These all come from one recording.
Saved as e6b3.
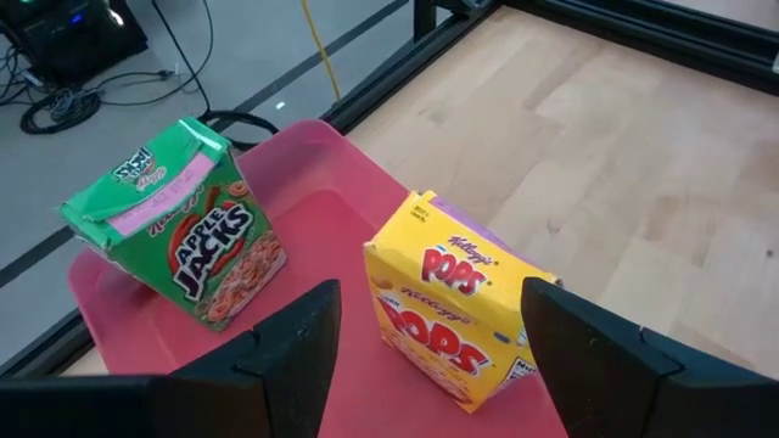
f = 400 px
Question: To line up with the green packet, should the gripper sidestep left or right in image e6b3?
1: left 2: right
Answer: 1: left

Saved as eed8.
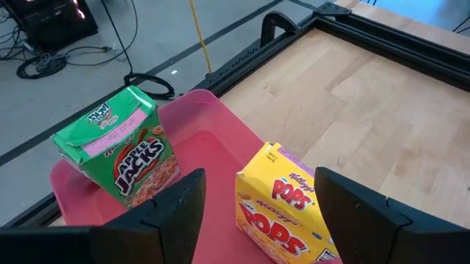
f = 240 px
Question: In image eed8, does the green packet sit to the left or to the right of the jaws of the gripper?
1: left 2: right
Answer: 1: left

